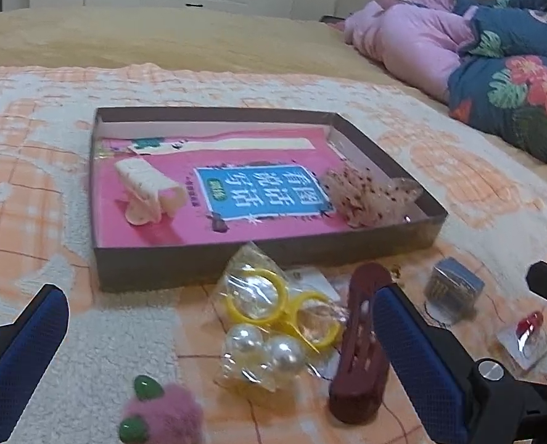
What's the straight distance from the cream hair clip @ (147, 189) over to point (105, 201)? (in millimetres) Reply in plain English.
The estimated distance from point (105, 201) to the cream hair clip @ (147, 189) is 58 millimetres.
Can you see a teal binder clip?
no
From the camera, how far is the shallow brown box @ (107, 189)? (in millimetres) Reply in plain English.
In this image, the depth of the shallow brown box @ (107, 189) is roughly 313 millimetres.
